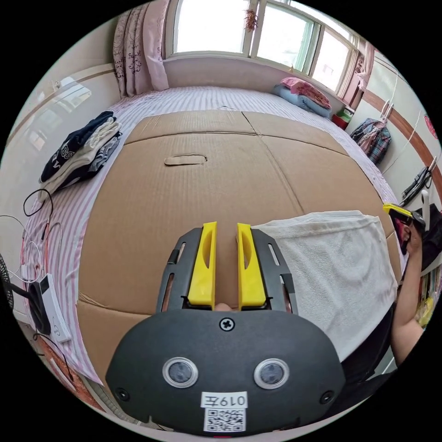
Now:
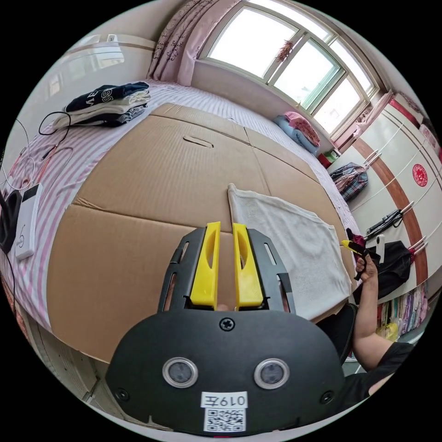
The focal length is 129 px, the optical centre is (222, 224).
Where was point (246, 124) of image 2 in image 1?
[243, 107]
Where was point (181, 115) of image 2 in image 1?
[160, 128]
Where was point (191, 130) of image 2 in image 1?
[175, 145]
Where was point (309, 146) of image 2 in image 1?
[320, 110]
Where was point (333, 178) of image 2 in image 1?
[355, 140]
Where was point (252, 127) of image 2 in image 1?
[253, 108]
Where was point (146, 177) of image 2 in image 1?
[129, 255]
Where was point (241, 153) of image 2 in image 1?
[249, 152]
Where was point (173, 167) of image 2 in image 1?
[157, 226]
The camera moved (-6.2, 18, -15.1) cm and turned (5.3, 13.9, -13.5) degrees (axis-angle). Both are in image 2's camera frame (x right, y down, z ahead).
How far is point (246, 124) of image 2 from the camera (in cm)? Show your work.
Match in image 1: (243, 107)
Lens distortion: too large to triangulate
Depth: about 115.8 cm
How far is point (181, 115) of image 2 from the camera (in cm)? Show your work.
Match in image 1: (160, 128)
Lens distortion: too large to triangulate
Depth: about 65.8 cm
